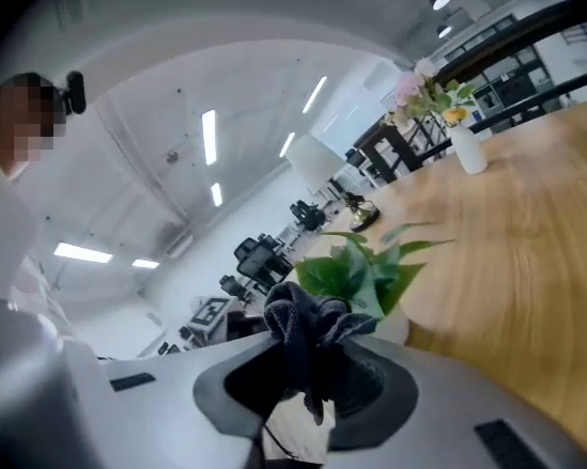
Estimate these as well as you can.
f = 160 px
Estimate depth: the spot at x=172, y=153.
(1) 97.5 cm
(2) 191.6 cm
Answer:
2
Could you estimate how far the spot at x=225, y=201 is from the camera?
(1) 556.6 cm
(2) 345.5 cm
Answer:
1
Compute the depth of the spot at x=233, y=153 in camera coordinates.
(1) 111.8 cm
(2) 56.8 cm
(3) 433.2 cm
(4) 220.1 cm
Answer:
3
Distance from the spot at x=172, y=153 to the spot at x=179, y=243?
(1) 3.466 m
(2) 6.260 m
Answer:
1
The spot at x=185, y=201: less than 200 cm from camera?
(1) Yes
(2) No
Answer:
2
